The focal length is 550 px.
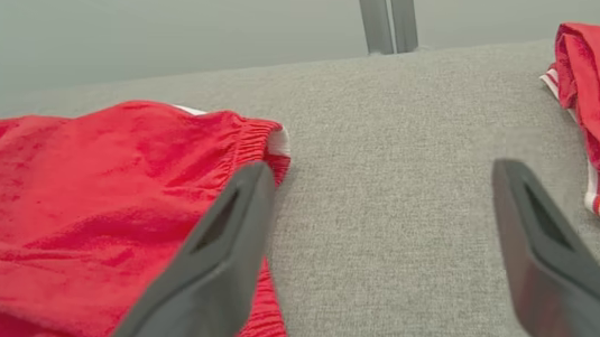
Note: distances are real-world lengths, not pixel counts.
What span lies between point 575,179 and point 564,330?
238mm

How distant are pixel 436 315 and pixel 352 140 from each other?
0.147m

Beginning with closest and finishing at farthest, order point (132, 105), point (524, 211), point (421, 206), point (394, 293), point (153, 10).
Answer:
point (524, 211)
point (394, 293)
point (421, 206)
point (132, 105)
point (153, 10)

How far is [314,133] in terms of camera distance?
376 mm

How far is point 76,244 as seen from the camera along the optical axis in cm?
27.7

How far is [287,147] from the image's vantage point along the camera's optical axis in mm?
336

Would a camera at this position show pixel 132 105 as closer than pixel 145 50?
Yes

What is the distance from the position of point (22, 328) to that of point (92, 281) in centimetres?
3.2

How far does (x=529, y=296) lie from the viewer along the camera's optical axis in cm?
8.3

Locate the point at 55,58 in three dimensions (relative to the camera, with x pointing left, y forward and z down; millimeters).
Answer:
(387, 917, -177)

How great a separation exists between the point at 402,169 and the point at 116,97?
0.975 ft

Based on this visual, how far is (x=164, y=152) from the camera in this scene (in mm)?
334

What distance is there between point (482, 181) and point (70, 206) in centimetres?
22.1

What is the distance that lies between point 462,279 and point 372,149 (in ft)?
0.386

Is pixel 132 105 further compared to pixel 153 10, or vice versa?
pixel 153 10

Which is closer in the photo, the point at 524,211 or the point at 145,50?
the point at 524,211

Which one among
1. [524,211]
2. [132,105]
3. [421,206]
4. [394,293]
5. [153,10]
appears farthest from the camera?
[153,10]

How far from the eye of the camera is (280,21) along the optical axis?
2.618 feet

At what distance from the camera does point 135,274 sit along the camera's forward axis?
267 millimetres

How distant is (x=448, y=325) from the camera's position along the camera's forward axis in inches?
9.19

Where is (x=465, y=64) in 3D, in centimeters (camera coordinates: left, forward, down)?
(-13.6, 43.7, -8.5)

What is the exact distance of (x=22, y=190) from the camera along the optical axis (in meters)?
0.311

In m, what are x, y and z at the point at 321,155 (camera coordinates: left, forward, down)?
(-0.014, 0.352, -0.009)
